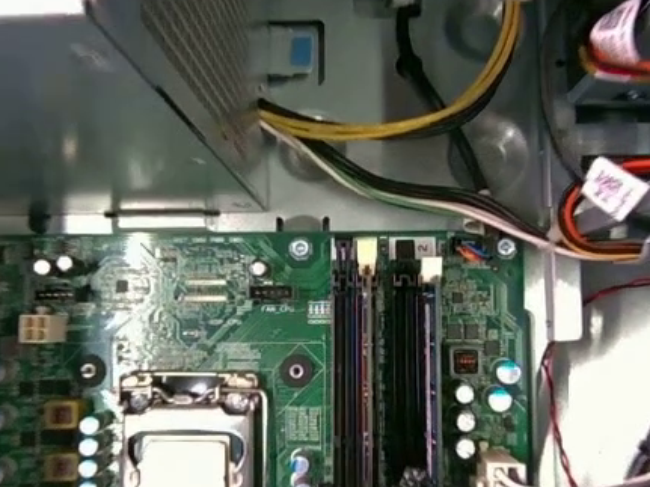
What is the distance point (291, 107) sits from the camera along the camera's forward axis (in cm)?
23.2

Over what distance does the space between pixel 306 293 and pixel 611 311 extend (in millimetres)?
114

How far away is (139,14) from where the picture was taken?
9.5cm

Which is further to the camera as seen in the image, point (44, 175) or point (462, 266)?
point (462, 266)

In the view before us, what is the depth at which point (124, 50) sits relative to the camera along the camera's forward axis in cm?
9.0

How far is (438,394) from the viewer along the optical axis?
188mm

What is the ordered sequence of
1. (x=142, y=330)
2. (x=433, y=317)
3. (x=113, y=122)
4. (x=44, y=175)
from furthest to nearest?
(x=142, y=330)
(x=433, y=317)
(x=44, y=175)
(x=113, y=122)

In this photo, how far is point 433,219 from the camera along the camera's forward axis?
216 millimetres

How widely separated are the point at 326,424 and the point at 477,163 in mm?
109

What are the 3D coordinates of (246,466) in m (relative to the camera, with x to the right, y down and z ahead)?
(-0.027, 0.076, 0.201)

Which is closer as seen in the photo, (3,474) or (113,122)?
(113,122)

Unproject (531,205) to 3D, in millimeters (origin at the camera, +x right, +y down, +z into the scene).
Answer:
(76, -14, 219)

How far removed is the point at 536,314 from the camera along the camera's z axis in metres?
0.214

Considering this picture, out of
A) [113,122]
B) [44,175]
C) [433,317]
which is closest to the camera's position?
[113,122]

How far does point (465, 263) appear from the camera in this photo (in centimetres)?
21.0

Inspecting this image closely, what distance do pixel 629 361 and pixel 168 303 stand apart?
171 mm

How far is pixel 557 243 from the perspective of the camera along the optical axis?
197mm

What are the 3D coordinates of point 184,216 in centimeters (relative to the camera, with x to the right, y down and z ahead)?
(-5.2, -1.0, 22.2)

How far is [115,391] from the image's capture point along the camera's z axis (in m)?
0.210

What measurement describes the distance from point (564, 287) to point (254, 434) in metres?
0.122

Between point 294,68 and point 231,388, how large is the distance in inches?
4.82

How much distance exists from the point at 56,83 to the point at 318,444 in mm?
149
